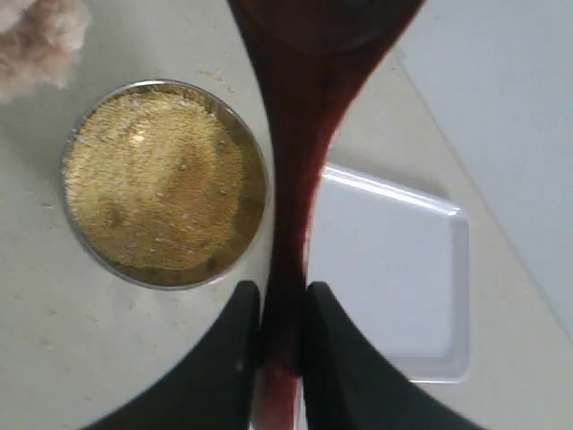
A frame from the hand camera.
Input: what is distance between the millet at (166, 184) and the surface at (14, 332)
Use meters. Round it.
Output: 0.13 m
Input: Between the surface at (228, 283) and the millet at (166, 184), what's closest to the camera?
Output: The millet at (166, 184)
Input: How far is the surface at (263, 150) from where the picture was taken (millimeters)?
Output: 403 mm
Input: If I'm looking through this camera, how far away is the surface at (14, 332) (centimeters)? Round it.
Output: 29 cm
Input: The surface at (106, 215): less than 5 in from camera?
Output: No
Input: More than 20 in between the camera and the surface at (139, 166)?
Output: No
